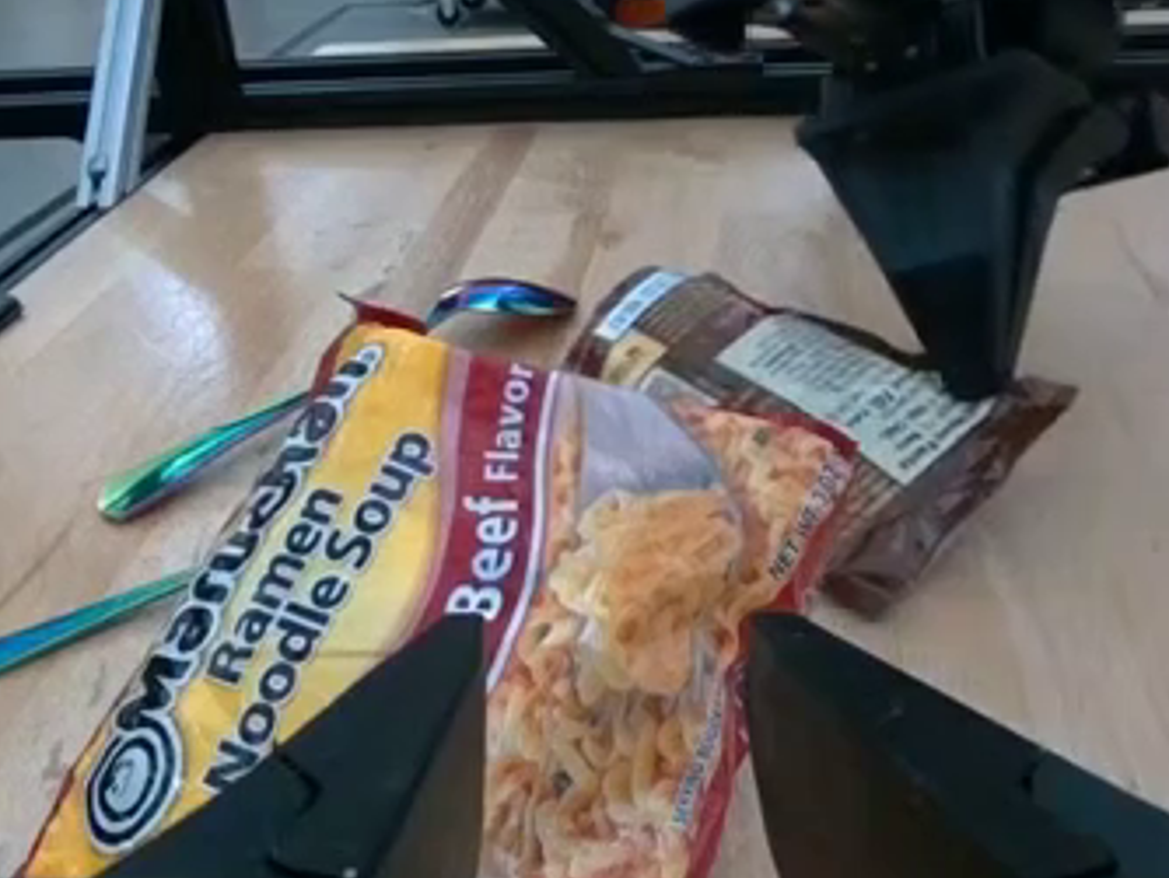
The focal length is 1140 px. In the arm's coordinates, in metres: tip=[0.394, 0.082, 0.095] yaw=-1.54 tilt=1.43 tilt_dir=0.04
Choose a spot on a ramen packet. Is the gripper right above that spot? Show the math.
Ramen packet: pixel (484, 487)
Spot straight below the gripper: below the image
Gap right in the image ≈ -0.016 m
Gap up in the image ≈ 0.083 m
Image right, in the arm's axes = (cos(yaw), sin(yaw)) = (cos(-1.54), sin(-1.54)) = (0.031, -1.000)
Image up, in the arm's axes = (-sin(yaw), cos(yaw)) = (1.000, 0.031)
Move = gap right × image right + gap up × image up = -0.016 × (0.031, -1.000) + 0.083 × (1.000, 0.031) = (0.083, 0.019) m
Target = tip + move = (0.394, 0.082) + (0.083, 0.019) = (0.477, 0.101) m
Length of the move = √(0.083² + 0.019²) = 0.085 m
Lined up (within 0.02 m)? 0.085 ≥ 0.02, so no
